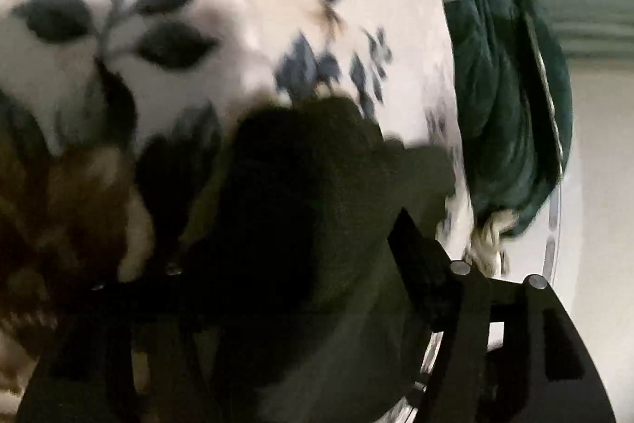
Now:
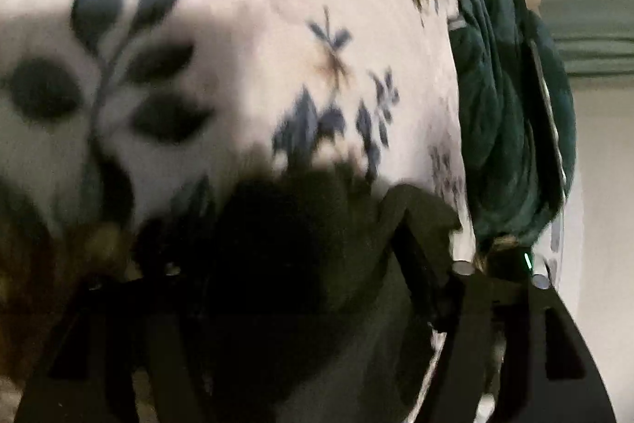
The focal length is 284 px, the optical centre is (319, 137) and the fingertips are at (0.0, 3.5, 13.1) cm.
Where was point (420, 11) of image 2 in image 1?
out of view
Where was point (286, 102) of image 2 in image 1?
[284, 42]
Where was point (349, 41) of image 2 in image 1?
out of view
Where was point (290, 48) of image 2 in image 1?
out of view
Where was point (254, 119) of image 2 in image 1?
[253, 55]
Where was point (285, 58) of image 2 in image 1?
[282, 4]
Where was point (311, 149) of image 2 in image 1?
[310, 89]
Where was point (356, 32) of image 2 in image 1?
out of view
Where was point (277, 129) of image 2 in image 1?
[276, 64]
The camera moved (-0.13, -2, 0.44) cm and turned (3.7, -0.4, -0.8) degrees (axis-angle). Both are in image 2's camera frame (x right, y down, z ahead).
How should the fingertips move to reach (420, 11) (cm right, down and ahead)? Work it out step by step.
In image 1: out of view, so can't triangulate
Depth ~ 29.0 cm
Right of the camera ~ 11.6 cm
Down from the camera ~ -14.5 cm
From the fingertips = (right, down, depth) - fingertips = (11.6, -14.5, 29.0) - (0.0, 3.5, 13.1) = (11.6, -18.0, 15.9) cm
Is that point where the fingertips would close? no
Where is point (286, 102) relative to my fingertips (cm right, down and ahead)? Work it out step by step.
In image 1: (284, 42)
Lens distortion: too large to triangulate
Depth ~ 12.6 cm
Right of the camera = (x - centre x) * depth / focal length = (286 - 319) * 12.6 / 284 = -1.5 cm
Down from the camera = (y - centre y) * depth / focal length = (102 - 137) * 12.6 / 284 = -1.6 cm
From the fingertips = (right, down, depth) - fingertips = (-1.5, -1.6, 12.6) - (0.0, 3.5, 13.1) = (-1.5, -5.1, -0.5) cm
Is that point where the fingertips would close? no
